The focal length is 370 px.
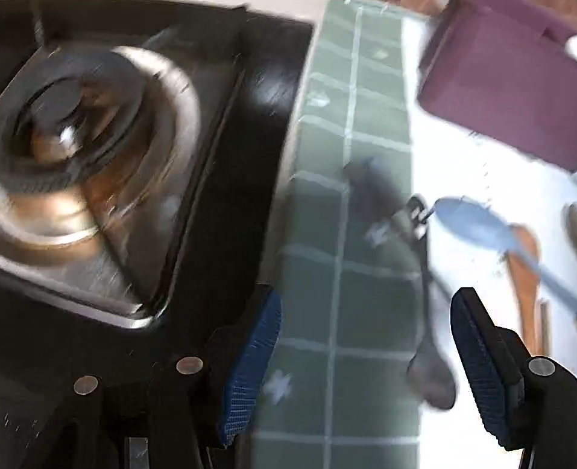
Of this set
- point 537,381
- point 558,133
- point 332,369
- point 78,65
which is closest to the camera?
point 537,381

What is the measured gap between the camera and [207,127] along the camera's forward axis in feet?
0.737

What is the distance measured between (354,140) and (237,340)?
0.612 feet

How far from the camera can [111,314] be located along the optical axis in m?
0.168

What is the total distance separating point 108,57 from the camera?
0.209 m

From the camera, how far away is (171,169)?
209 mm

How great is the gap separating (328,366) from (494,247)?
13.8 centimetres

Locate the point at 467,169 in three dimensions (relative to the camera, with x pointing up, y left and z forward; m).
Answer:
(0.047, -0.132, 0.250)

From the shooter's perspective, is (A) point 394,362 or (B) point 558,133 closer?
(A) point 394,362

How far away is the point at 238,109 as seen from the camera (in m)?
0.241

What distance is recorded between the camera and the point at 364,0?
1.101 feet

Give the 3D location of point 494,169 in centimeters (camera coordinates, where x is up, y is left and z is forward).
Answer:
(4.9, -16.0, 25.5)

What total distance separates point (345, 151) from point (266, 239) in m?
0.084

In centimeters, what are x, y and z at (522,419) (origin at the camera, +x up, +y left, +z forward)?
(-4.1, -4.7, 6.0)

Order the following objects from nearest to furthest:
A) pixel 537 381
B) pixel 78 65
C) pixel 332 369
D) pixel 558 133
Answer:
1. pixel 537 381
2. pixel 332 369
3. pixel 78 65
4. pixel 558 133

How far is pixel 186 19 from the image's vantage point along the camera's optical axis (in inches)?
11.24

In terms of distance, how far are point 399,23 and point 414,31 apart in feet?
0.059

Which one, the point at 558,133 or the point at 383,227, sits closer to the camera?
the point at 383,227

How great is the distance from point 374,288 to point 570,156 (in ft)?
0.754

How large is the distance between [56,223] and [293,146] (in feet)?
0.507

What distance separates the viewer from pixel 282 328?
0.591ft

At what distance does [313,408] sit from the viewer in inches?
6.46
